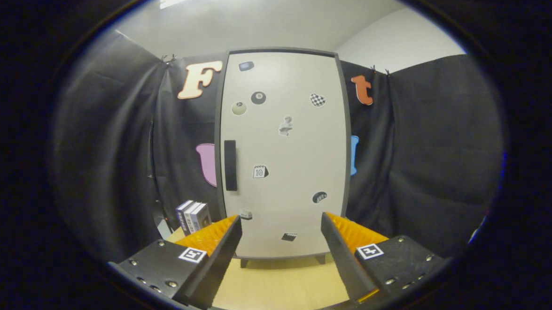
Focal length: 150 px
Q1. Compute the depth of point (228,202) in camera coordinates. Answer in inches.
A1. The camera is 14 in from point (228,202).

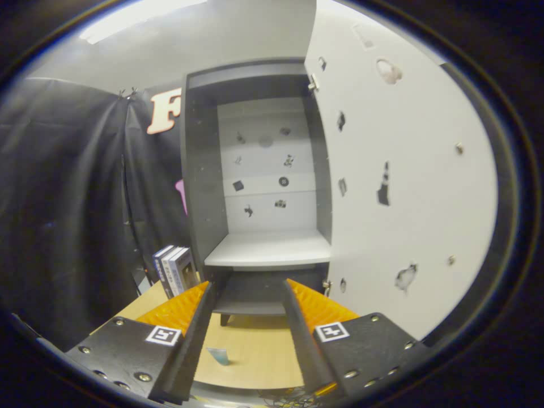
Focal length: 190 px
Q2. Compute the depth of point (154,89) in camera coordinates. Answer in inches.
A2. The camera is 31 in from point (154,89).

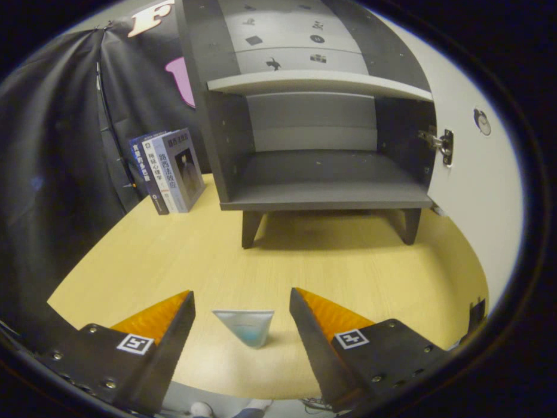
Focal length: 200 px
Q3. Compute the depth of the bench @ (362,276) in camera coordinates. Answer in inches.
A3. The camera is 11 in from the bench @ (362,276).

